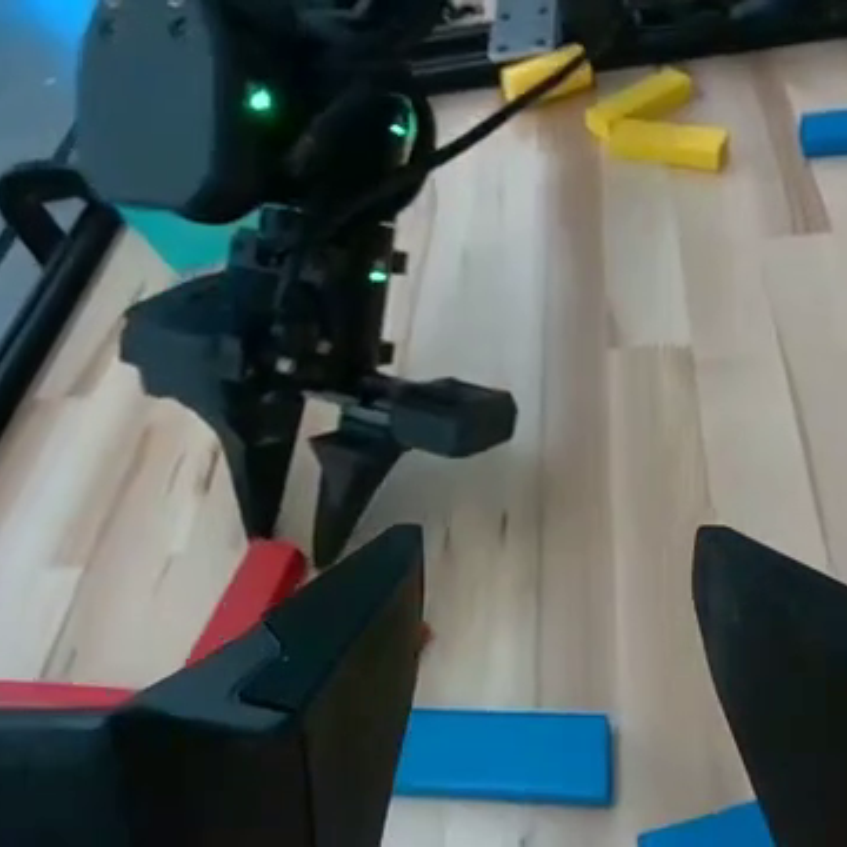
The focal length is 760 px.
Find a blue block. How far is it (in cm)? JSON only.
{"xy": [521, 756], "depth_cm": 27.6}
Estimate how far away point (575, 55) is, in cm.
56.5
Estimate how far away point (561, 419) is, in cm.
38.7
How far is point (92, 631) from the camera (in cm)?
36.0
